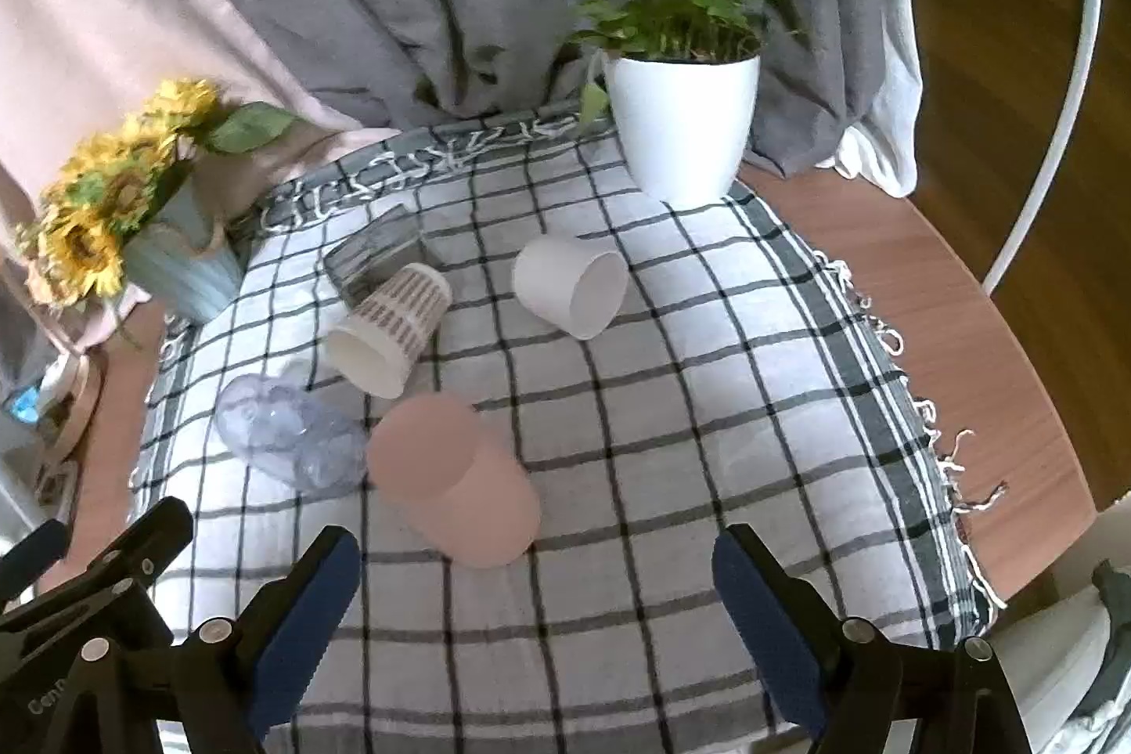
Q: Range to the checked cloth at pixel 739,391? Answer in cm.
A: Seen from the camera, the checked cloth at pixel 739,391 lies at a depth of 31.5 cm.
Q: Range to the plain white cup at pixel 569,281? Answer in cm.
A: Seen from the camera, the plain white cup at pixel 569,281 lies at a depth of 31.4 cm.
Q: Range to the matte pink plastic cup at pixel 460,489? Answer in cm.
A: Seen from the camera, the matte pink plastic cup at pixel 460,489 lies at a depth of 20.7 cm.
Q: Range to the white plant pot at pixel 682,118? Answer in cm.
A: Seen from the camera, the white plant pot at pixel 682,118 lies at a depth of 33.6 cm.
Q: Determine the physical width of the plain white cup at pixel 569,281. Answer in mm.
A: The width across the plain white cup at pixel 569,281 works out to 86 mm.
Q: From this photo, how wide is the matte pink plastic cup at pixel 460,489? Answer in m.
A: The width of the matte pink plastic cup at pixel 460,489 is 0.060 m.
